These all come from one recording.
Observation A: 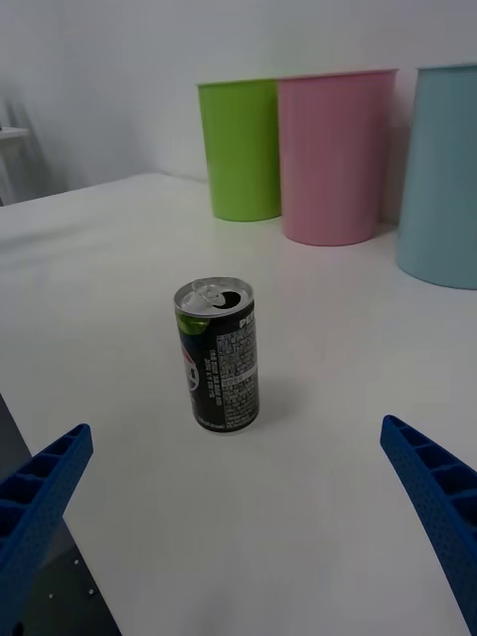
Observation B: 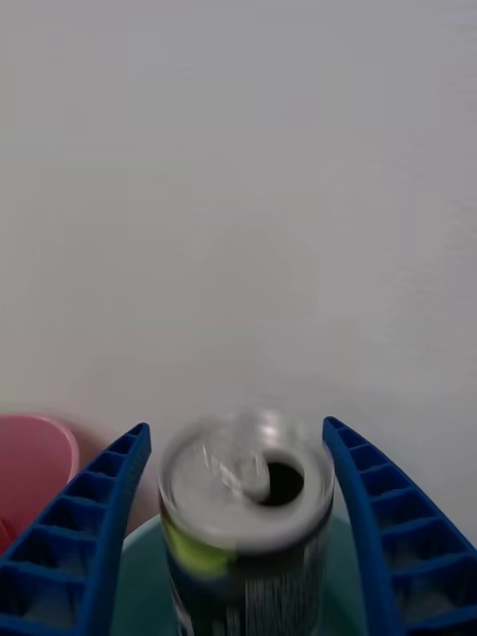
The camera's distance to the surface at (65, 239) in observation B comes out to 221 millimetres.
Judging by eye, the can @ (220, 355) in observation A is 249 millimetres from the camera.
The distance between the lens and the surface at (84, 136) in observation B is 194 millimetres.
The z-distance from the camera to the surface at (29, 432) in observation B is 313 millimetres.
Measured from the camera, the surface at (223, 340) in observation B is 210 millimetres away.
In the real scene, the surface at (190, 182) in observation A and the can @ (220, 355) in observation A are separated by 869 millimetres, point to point.
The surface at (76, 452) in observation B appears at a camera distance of 272 millimetres.
